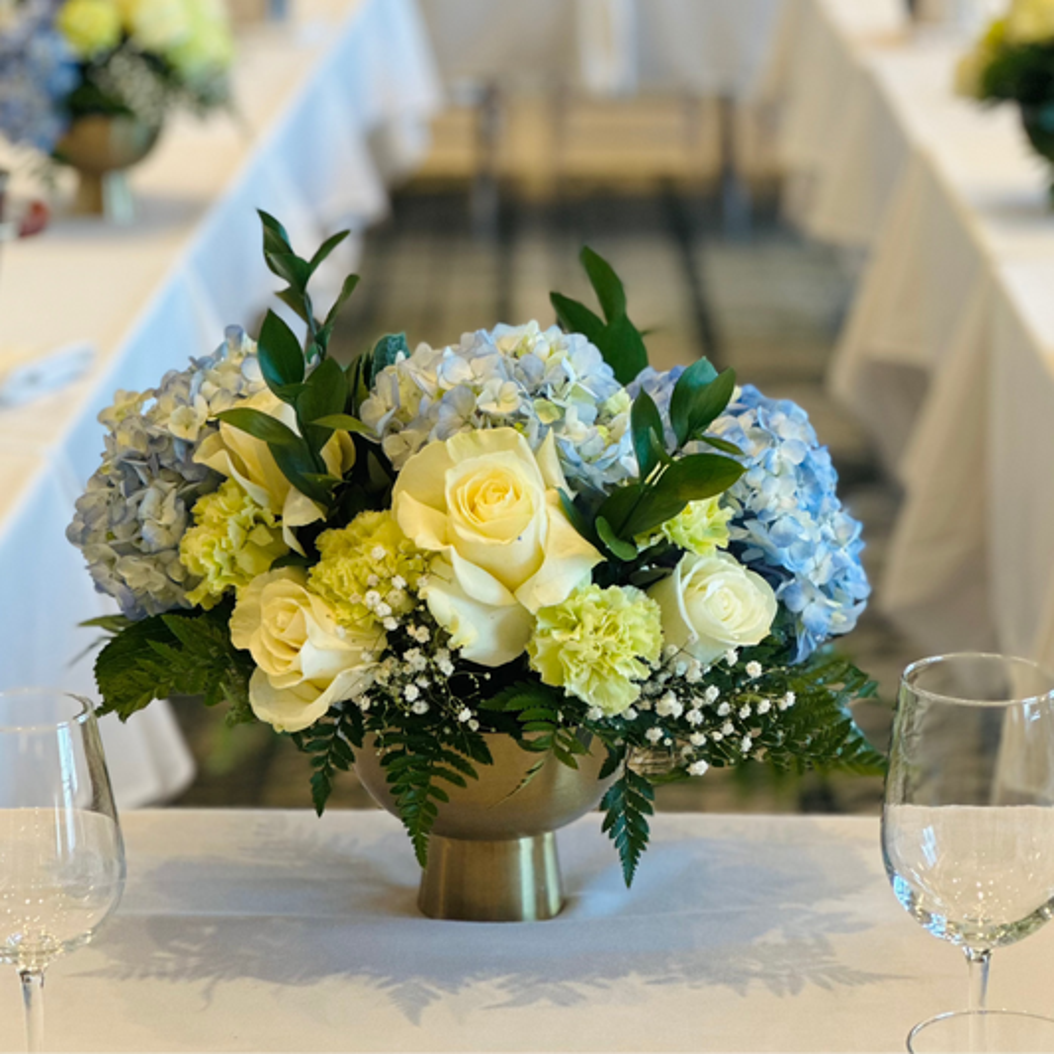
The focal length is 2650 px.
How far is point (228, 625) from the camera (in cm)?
140.9
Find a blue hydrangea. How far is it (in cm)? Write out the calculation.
Location: (788, 513)
Edge pixels: (681, 370), (847, 631)
Apparent size = √((847 - 681)² + (631 - 370)²) = 309 px
Real size ≈ 16.3 cm
Depth = focal length · real size / apparent size = 2650 · 16.3 / 309 = 139.8 cm
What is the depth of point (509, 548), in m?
1.32
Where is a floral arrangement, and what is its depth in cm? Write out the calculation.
Location: (479, 552)
Edge pixels: (82, 499), (859, 612)
Apparent size = √((859 - 82)² + (612 - 499)²) = 785 px
Real size ≈ 40.8 cm
Depth = focal length · real size / apparent size = 2650 · 40.8 / 785 = 137.7 cm
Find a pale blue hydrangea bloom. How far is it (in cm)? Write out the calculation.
Location: (157, 479)
Edge pixels: (109, 594), (232, 327)
Apparent size = √((232 - 109)² + (594 - 327)²) = 294 px
Real size ≈ 15.8 cm
Depth = focal length · real size / apparent size = 2650 · 15.8 / 294 = 142.4 cm
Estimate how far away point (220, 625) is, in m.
1.41
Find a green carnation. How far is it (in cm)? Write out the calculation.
Location: (598, 645)
Edge pixels: (532, 667), (661, 621)
Apparent size = √((661 - 532)² + (667 - 621)²) = 137 px
Real size ≈ 6.9 cm
Depth = focal length · real size / apparent size = 2650 · 6.9 / 137 = 133.5 cm
